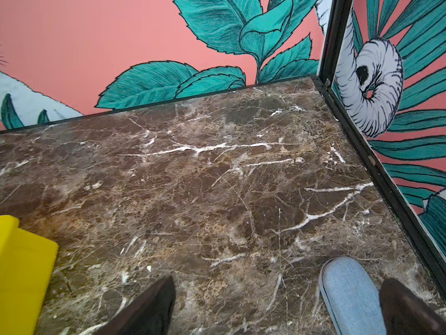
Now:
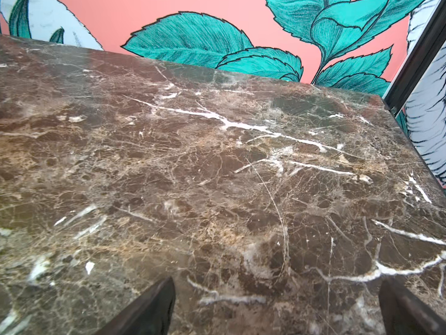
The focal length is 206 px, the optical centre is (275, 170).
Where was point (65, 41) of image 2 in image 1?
[50, 118]
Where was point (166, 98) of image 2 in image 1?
[148, 145]
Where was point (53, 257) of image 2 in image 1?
[128, 269]
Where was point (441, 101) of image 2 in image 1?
[354, 72]
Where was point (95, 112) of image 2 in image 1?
[106, 175]
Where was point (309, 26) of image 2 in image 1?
[237, 42]
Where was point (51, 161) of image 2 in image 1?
[98, 219]
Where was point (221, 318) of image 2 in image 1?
[224, 270]
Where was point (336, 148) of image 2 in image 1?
[278, 142]
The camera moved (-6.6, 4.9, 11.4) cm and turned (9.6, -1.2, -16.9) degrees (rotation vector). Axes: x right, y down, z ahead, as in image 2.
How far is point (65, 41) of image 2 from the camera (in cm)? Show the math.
Same point in image 1: (50, 118)
Lens distortion: small, but non-square pixels can throw off triangulation
Estimated depth ≈ 36.9 cm
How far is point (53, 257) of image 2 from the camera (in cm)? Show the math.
Same point in image 1: (128, 269)
Lens distortion: small, but non-square pixels can throw off triangulation
Estimated depth ≈ 14.9 cm
